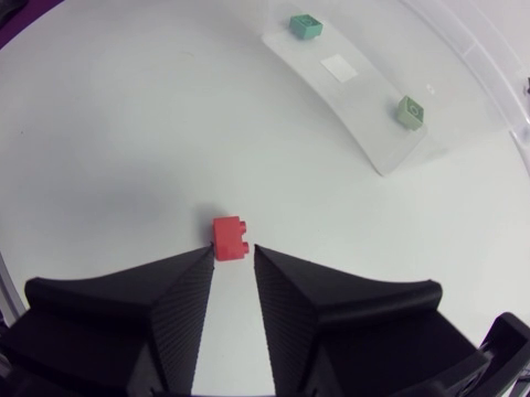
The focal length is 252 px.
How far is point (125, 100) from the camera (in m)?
0.24
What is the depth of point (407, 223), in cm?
22.7
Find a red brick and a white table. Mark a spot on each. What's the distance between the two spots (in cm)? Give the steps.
Red brick: at (231, 236), depth ≈ 17.6 cm
White table: at (116, 145), depth ≈ 22.4 cm
Difference across the image ≈ 13.7 cm
Depth difference = 22.4 − 17.6 = 4.8 cm
Straight-line distance = √(difference across the image² + depth difference²) = √(13.7² + 4.8²) = 14.5 cm
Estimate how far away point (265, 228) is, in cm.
21.4
